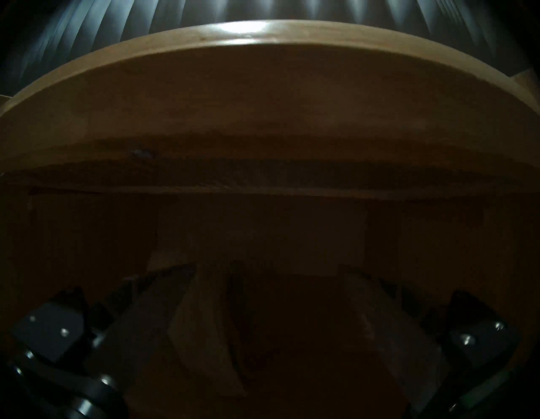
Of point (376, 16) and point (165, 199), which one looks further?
point (376, 16)

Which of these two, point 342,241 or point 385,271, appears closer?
point 385,271

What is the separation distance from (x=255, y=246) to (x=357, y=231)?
179mm

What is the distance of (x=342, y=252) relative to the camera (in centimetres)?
34.7

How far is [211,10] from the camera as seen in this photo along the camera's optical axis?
0.853 metres

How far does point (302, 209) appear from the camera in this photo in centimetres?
35.2

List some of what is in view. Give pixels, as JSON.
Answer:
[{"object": "socks", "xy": [210, 328]}]

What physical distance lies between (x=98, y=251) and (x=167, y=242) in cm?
13.3

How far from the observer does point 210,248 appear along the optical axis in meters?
0.358

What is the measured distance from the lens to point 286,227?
13.95 inches

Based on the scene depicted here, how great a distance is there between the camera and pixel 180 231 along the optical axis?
35.9 centimetres

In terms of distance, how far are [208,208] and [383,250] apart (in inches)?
11.32

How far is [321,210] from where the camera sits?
1.150 ft

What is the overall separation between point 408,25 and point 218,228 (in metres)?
1.329

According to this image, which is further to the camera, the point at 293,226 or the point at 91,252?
the point at 293,226

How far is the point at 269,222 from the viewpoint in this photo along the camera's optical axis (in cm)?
35.6

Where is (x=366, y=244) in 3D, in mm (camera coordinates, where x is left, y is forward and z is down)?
(-167, 336, 62)

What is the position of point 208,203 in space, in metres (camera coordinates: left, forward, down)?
(0.104, 0.360, -0.008)
